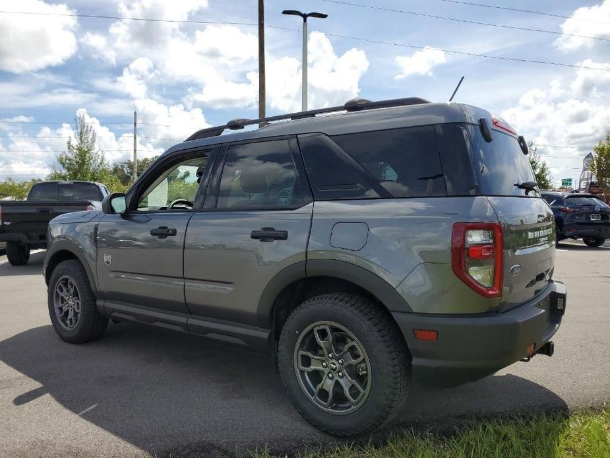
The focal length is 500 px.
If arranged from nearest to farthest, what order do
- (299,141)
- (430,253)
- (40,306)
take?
1. (430,253)
2. (299,141)
3. (40,306)

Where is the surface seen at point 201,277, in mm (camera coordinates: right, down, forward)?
(-740, 346, 3600)

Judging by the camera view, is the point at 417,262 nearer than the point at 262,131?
Yes

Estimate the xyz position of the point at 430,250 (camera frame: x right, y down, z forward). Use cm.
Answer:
(65, 11, 259)

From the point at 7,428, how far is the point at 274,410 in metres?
1.64

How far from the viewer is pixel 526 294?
9.46 ft

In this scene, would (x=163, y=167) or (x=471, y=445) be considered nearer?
(x=471, y=445)

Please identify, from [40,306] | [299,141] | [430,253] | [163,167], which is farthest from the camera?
[40,306]

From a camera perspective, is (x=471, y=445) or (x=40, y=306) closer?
(x=471, y=445)

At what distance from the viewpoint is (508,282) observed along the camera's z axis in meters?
2.66

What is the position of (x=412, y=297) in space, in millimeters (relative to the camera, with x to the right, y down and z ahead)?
(564, 358, 2645)

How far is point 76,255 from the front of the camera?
4.70 meters

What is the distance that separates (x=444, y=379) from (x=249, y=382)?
1.69 m

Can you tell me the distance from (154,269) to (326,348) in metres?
1.65

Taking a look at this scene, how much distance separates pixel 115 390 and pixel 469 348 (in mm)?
2550

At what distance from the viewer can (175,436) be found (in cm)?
297

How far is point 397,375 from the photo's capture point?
2725mm

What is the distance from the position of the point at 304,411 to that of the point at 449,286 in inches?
47.9

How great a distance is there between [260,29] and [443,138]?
60.4 feet

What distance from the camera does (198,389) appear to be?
3.72 metres

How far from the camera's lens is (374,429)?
2826mm

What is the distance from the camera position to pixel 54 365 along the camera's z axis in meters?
4.24

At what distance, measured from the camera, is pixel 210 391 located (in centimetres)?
367
